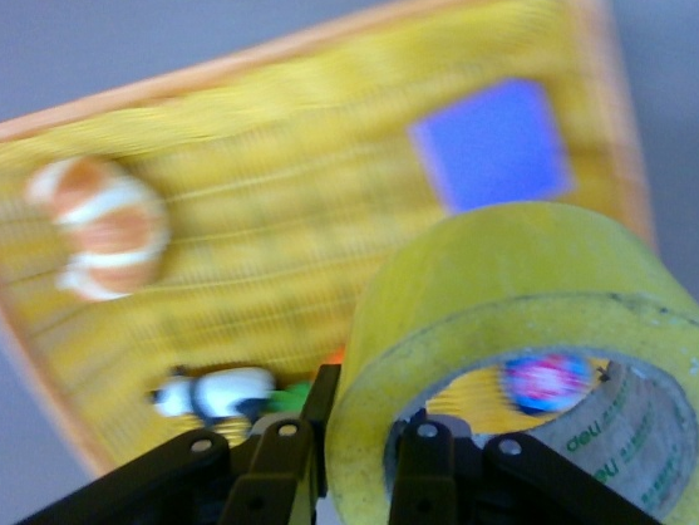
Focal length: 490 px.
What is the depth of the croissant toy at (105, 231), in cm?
31.2
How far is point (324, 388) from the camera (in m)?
0.144
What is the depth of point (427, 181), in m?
0.323
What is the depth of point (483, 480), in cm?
10.8
